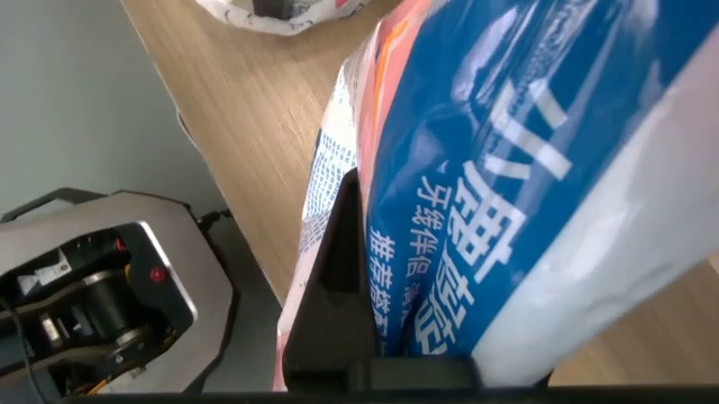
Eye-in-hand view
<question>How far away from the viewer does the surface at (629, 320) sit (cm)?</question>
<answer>In this image, the depth of the surface at (629, 320) is roughly 41.5 centimeters.</answer>
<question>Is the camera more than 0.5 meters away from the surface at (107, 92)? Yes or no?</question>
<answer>yes</answer>
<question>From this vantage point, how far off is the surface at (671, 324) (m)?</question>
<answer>The camera sees the surface at (671, 324) at a depth of 0.423 meters.</answer>
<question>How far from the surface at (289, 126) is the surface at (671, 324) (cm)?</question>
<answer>The actual distance between the surface at (671, 324) and the surface at (289, 126) is close to 49.2 centimeters.</answer>
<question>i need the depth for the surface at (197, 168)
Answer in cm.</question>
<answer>Relative to the camera, the surface at (197, 168) sits at a depth of 105.4 centimeters.</answer>
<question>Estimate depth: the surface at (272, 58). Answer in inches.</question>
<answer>The surface at (272, 58) sits 16.2 inches from the camera.</answer>
